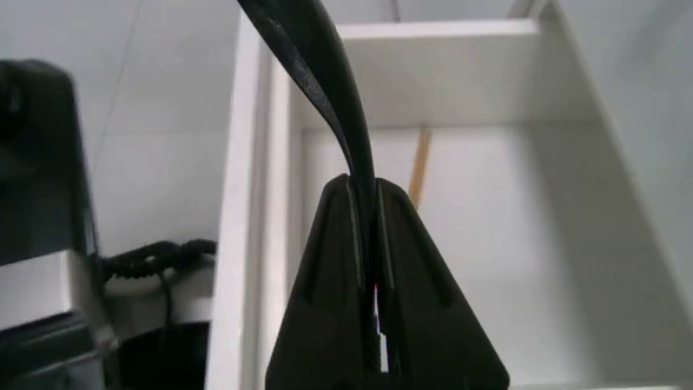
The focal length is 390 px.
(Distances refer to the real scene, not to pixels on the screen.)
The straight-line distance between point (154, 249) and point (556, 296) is 56.0 cm.
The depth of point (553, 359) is 36.0 cm.
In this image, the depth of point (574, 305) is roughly 38.1 cm.
